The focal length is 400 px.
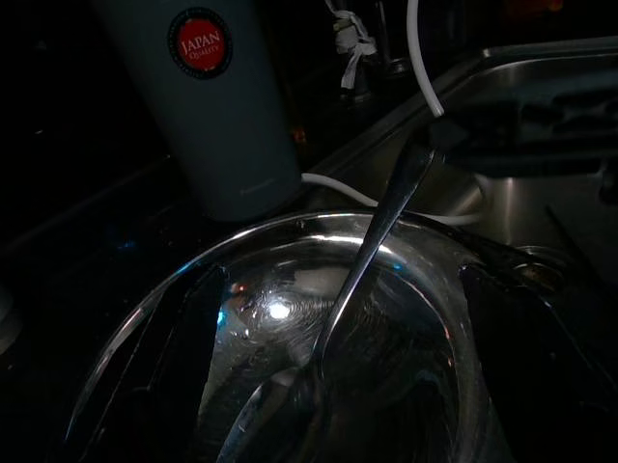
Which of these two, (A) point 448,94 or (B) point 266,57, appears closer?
(B) point 266,57

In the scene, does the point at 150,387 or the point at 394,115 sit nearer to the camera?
the point at 150,387

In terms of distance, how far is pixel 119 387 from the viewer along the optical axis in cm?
6.6

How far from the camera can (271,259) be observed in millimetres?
196

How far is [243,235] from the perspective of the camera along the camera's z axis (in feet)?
0.650

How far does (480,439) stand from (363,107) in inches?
20.22

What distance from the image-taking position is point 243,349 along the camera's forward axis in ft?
0.591

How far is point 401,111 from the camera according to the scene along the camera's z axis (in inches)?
22.11

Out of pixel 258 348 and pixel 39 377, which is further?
pixel 39 377

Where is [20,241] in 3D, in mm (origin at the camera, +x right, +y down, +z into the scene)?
(-289, 15, 385)

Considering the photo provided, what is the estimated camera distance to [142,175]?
444 millimetres

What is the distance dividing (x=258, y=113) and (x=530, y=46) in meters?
0.525

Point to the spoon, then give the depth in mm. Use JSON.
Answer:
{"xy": [372, 251], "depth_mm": 163}

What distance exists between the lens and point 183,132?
1.119ft

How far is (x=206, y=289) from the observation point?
0.303ft

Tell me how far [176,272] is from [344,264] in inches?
3.12

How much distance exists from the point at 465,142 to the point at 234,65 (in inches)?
9.05

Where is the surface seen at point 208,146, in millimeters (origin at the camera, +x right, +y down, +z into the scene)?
(-92, -72, 347)
